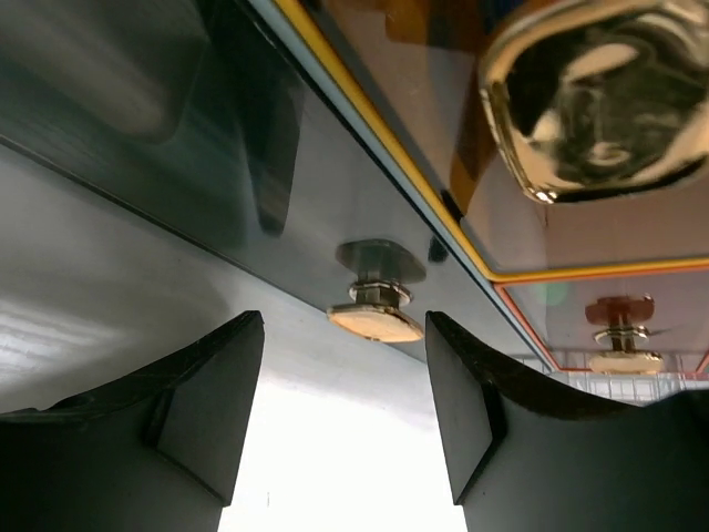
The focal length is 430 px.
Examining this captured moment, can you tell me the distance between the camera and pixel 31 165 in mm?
102

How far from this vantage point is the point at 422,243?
11.7 cm

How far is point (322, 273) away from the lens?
149 mm

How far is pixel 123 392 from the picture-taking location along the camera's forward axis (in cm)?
7.9

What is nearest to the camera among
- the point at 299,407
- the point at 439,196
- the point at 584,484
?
the point at 584,484

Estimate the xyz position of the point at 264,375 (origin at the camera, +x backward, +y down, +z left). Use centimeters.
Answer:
(-16.4, 3.9, 3.6)

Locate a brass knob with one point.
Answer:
(374, 321)

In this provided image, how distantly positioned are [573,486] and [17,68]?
0.342ft

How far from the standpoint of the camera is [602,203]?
0.089m

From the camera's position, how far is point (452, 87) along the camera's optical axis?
6.3cm

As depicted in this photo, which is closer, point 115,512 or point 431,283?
point 115,512

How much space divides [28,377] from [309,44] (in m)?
0.097

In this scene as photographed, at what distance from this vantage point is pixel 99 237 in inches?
4.53

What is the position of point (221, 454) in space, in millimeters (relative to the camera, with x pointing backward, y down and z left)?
(-104, 44, 33)

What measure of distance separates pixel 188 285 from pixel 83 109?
0.223ft

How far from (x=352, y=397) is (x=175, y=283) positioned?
0.115 metres

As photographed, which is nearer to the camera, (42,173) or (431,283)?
(42,173)

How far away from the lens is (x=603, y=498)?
0.153 feet
